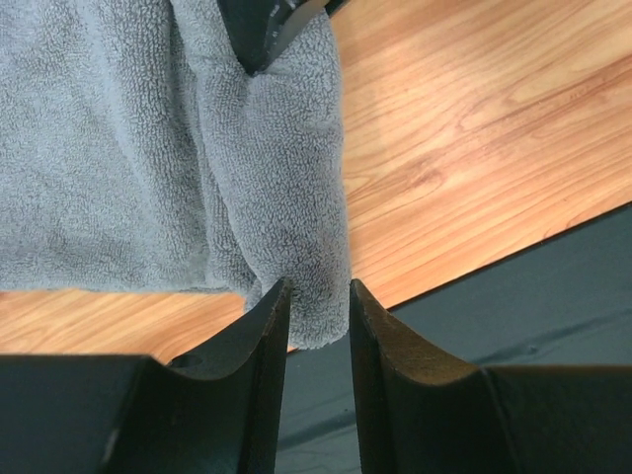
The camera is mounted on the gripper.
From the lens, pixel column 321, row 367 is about 23.4 centimetres away.
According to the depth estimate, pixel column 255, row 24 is 12.2 centimetres from the camera.
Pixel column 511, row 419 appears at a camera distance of 3.1 centimetres.
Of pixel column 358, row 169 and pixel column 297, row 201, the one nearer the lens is pixel column 297, row 201.
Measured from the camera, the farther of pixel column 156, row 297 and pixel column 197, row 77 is pixel column 156, row 297.
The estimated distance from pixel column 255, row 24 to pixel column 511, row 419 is 12.9 centimetres.
